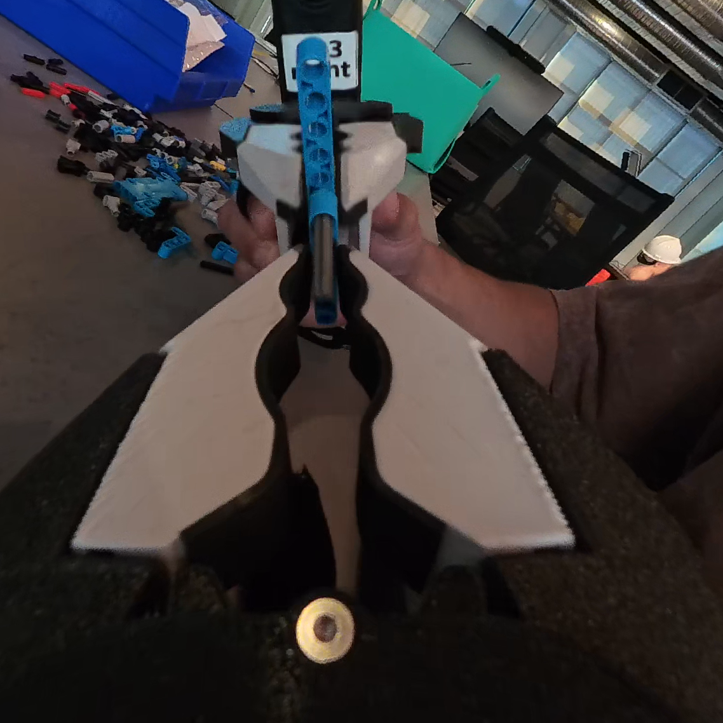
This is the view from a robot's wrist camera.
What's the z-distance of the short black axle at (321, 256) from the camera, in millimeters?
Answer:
From where the picture was taken, the short black axle at (321, 256) is about 131 millimeters away.
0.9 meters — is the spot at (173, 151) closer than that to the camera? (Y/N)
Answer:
Y.
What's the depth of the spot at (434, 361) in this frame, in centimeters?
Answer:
The estimated depth of the spot at (434, 361) from the camera is 9.4 centimeters.
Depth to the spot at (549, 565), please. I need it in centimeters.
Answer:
The spot at (549, 565) has a depth from the camera of 6.7 centimeters.
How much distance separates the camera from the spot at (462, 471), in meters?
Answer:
From where the picture was taken, the spot at (462, 471) is about 0.076 meters away.
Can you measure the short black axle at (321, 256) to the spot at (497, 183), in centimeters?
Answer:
The distance from the short black axle at (321, 256) to the spot at (497, 183) is 154.2 centimeters.
